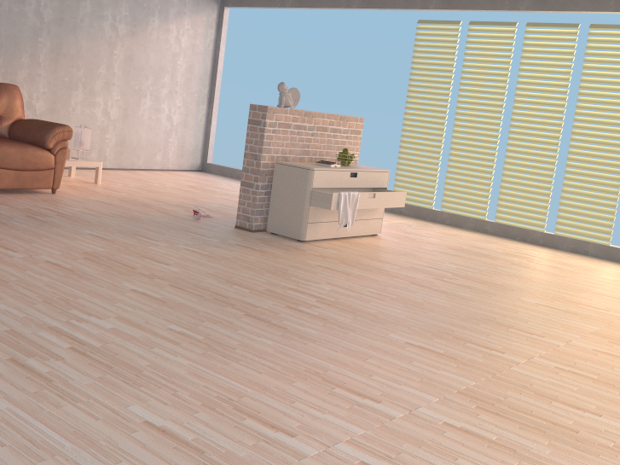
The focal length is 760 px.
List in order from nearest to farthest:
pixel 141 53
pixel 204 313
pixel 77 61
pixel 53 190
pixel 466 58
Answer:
pixel 204 313
pixel 53 190
pixel 466 58
pixel 77 61
pixel 141 53

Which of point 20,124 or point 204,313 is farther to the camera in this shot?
point 20,124

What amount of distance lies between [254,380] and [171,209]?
4186mm

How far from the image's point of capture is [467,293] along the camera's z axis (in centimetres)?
508

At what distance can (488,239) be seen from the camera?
7.74m

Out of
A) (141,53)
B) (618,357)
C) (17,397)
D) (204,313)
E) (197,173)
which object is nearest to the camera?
(17,397)

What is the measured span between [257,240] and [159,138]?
4536 mm

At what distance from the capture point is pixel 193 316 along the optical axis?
3.73m

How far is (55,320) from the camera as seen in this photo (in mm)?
3366

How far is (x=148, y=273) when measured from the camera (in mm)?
4451

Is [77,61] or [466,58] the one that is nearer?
[466,58]

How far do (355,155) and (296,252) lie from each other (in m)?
1.45

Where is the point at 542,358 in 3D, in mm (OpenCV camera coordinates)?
(1147, 621, 3839)

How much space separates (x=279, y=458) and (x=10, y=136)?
5.71 metres

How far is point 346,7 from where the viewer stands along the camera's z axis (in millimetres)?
9088

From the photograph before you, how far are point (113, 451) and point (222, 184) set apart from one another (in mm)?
7334

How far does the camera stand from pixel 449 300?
481 cm

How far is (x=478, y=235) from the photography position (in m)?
7.97

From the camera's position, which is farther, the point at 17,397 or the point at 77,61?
the point at 77,61

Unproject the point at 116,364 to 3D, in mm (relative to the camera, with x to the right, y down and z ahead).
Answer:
(-756, 516, 2945)

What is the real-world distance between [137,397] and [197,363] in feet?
1.47

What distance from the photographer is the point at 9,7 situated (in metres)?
7.98

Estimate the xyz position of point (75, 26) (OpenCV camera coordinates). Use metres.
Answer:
(-2.76, -2.42, 8.66)
